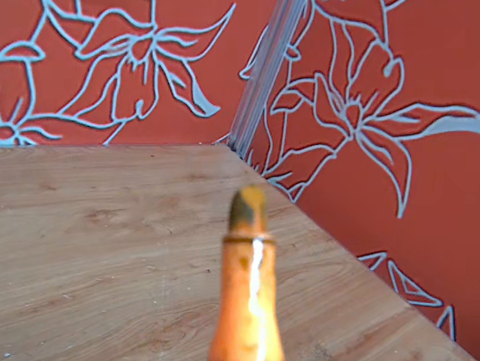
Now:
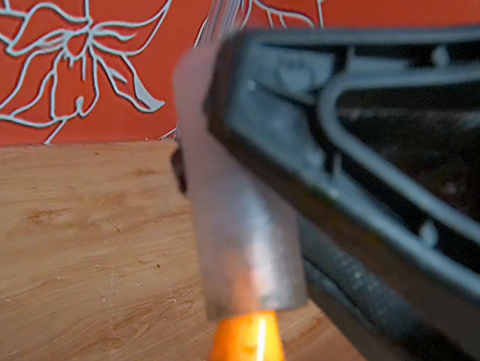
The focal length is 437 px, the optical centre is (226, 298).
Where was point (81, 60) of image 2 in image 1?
[144, 64]
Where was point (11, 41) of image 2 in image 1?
[80, 45]
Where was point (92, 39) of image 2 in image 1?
[156, 44]
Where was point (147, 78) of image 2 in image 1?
[205, 83]
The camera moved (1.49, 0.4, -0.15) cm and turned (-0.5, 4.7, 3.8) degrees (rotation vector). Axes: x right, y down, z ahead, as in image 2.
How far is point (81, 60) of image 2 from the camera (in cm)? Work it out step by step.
Same point in image 1: (144, 64)
Lens distortion: small, but non-square pixels can throw off triangulation
Depth by eye ≈ 65.1 cm
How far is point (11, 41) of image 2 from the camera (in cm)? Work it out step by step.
Same point in image 1: (80, 45)
Lens distortion: small, but non-square pixels can throw off triangulation
Depth by eye ≈ 56.3 cm
